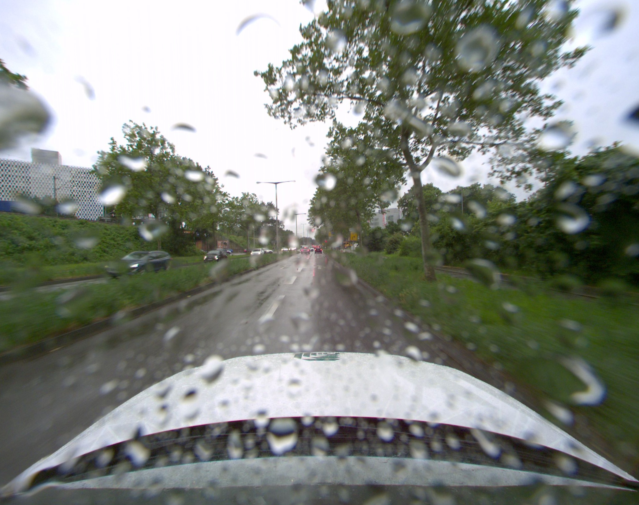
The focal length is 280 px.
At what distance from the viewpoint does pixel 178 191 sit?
22.5 m

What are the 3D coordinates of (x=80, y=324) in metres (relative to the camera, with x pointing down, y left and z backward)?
(1.30, 4.38, -5.02)

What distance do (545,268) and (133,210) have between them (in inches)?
1024

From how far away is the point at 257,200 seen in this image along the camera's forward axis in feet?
186

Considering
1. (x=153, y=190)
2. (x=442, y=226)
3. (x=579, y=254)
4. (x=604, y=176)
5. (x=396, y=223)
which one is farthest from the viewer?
(x=396, y=223)

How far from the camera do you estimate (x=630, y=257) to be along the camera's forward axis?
9646mm

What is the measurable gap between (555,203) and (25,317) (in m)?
15.9

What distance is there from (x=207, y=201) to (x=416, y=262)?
31.5 m

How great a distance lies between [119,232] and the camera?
42179 mm

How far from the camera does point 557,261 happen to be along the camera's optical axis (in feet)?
37.2

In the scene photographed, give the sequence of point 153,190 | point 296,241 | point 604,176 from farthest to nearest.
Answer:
point 296,241, point 153,190, point 604,176

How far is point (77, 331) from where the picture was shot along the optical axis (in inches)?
190

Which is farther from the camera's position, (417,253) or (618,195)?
(417,253)

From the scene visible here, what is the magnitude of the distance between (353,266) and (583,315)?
1054 centimetres

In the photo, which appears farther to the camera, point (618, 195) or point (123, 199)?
point (123, 199)

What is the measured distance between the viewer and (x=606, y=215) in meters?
9.87

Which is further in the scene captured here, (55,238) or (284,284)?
(55,238)

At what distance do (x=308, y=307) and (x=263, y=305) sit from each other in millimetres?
1258

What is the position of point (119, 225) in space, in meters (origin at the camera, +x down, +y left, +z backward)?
(-4.44, 33.44, -45.70)

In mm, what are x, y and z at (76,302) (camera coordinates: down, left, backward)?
(980, 4831, -5449)

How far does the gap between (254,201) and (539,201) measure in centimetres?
5192

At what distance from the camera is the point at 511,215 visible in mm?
13529

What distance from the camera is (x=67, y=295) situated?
5389 millimetres
